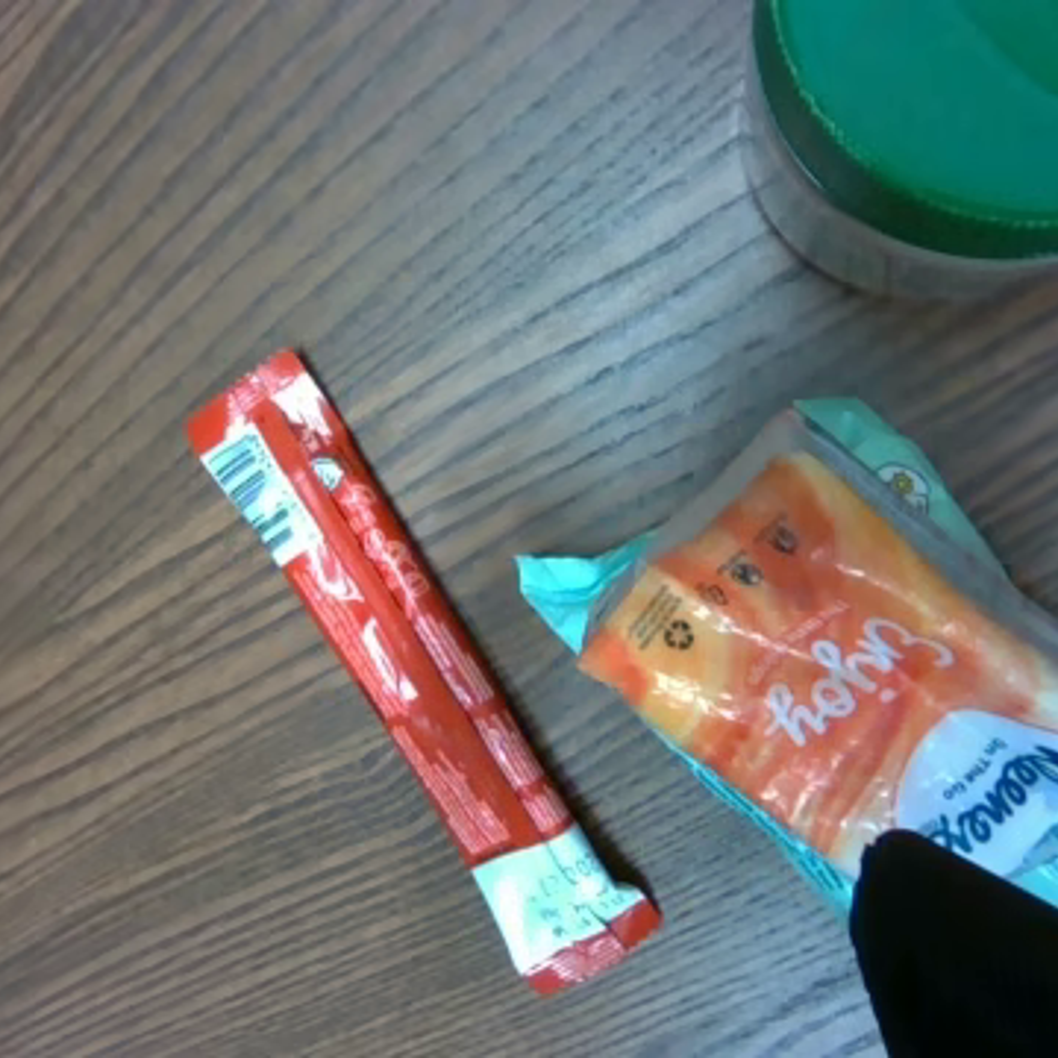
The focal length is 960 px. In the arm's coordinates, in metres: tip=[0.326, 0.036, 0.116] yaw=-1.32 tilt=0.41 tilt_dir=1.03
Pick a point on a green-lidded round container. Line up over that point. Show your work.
Green-lidded round container: at (988, 130)
Where the gripper would land: (554, 626)
Gap right in the image ≈ 0.056 m
Gap up in the image ≈ 0.077 m
Image right, in the arm's axes = (cos(yaw), sin(yaw)) = (cos(-1.32), sin(-1.32)) = (0.248, -0.969)
Image up, in the arm's axes = (-sin(yaw), cos(yaw)) = (0.969, 0.248)
Move = gap right * image right + gap up * image up = 0.056 * (0.248, -0.969) + 0.077 * (0.969, 0.248) = (0.089, -0.035) m
New position = tip + move = (0.326, 0.036) + (0.089, -0.035) = (0.415, 0.001) m
Distance to move = sqrt(0.089^2 + (-0.035)^2) = 0.096 m
Lined up before the move (within 0.02 m)? 0.096 >= 0.02, so no
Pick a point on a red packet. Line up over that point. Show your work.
Red packet: at (271, 439)
Where the gripper would land: (554, 626)
Gap right in the image ≈ -0.067 m
Gap up in the image ≈ 0.036 m
Image right, in the arm's axes = (cos(yaw), sin(yaw)) = (cos(-1.32), sin(-1.32)) = (0.248, -0.969)
Image up, in the arm's axes = (-sin(yaw), cos(yaw)) = (0.969, 0.248)
Move = gap right * image right + gap up * image up = -0.067 * (0.248, -0.969) + 0.036 * (0.969, 0.248) = (0.018, 0.074) m
New position = tip + move = (0.326, 0.036) + (0.018, 0.074) = (0.344, 0.110) m
Distance to move = sqrt(0.018^2 + 0.074^2) = 0.076 m
Lined up before the move (within 0.02 m)? 0.076 >= 0.02, so no
